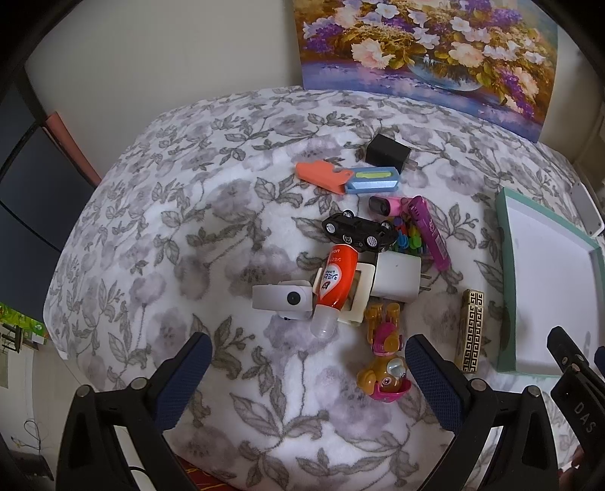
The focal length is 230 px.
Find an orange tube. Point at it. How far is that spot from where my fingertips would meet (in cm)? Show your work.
Where the fingertips would meet: pixel (306, 326), depth ≈ 13.1 cm
Orange tube: pixel (337, 280), depth ≈ 17.6 cm
Forward = object depth − fingertip depth = 17.6 − 13.1 = 4.5 cm
Right of the fingertips ≈ 2.4 cm
Down from the fingertips ≈ -2.4 cm
Total distance = √(forward² + right² + down²) = √(4.5² + 2.4² + (-2.4)²) = 5.6 cm
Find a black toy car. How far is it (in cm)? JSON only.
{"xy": [362, 234], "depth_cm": 20.4}
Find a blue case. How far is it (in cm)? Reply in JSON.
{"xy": [368, 179], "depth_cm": 25.1}
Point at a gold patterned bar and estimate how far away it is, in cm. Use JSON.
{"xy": [471, 311], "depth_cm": 17.6}
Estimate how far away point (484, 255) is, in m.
0.211
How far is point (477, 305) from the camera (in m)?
0.177
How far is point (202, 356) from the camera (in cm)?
9.3
